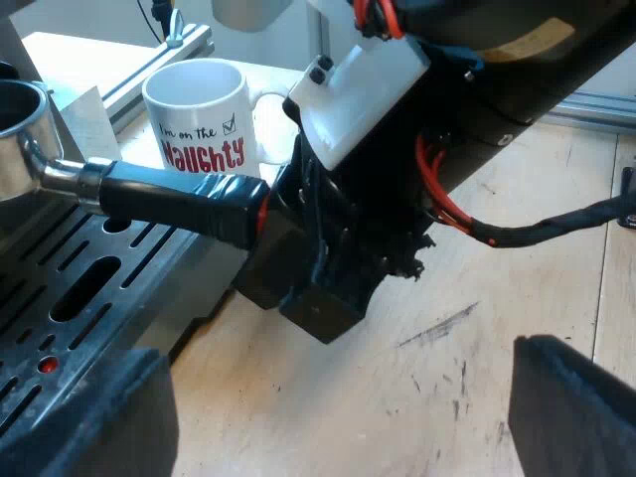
larger camera distance the metal holder seen at 21,139 or the white mug seen at 199,118 = white mug
the surface at 251,228/the light wooden table seen at 447,338 farther from lens = light wooden table seen at 447,338
lens-to-surface at 84,271 distance (centimeters) = 37.9
camera-to-surface at 486,188 distance (centimeters) = 51.4
the surface at 148,291 camera depth (centimeters) = 36.3
